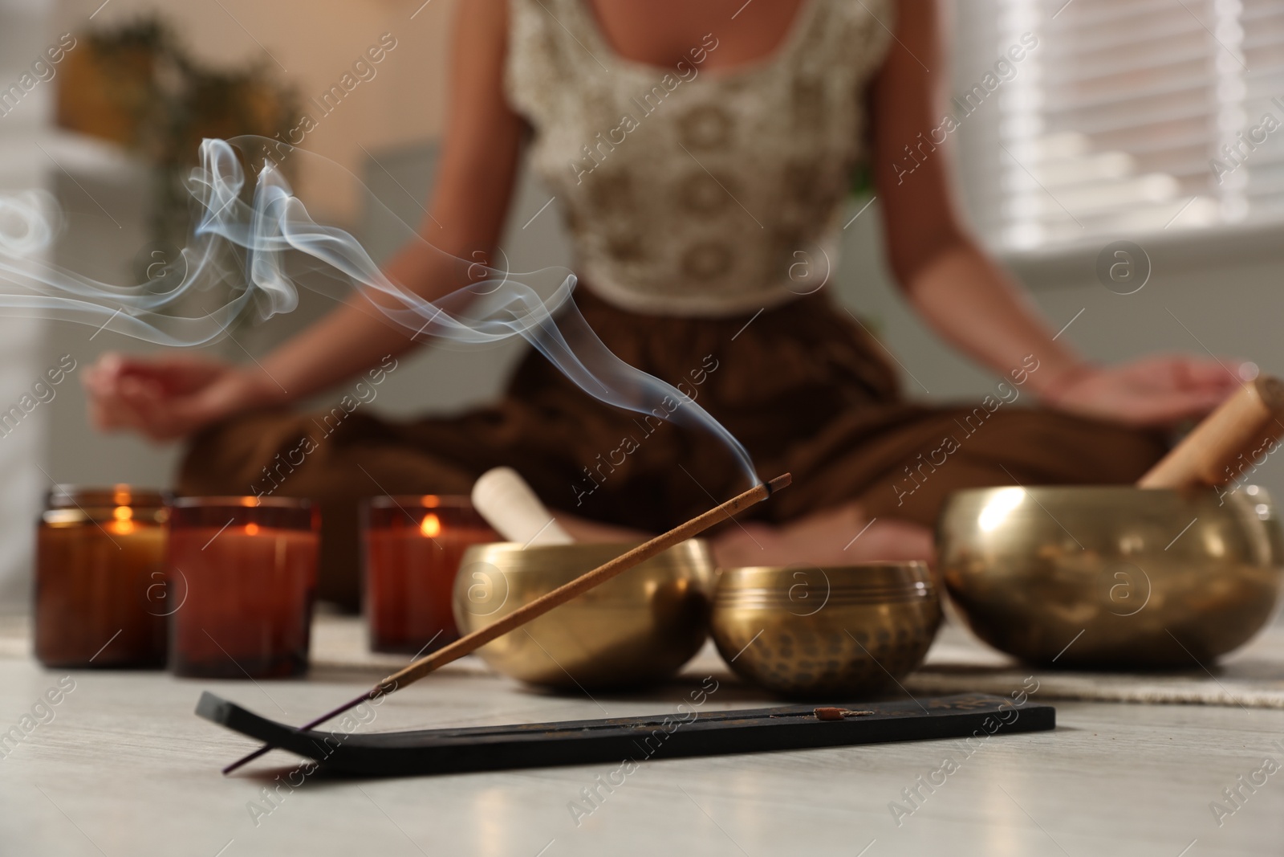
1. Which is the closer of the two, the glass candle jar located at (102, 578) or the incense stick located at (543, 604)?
the incense stick
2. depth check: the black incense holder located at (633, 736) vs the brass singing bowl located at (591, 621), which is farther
the brass singing bowl
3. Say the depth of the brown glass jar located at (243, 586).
0.709 m
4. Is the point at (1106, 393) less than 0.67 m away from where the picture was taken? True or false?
false
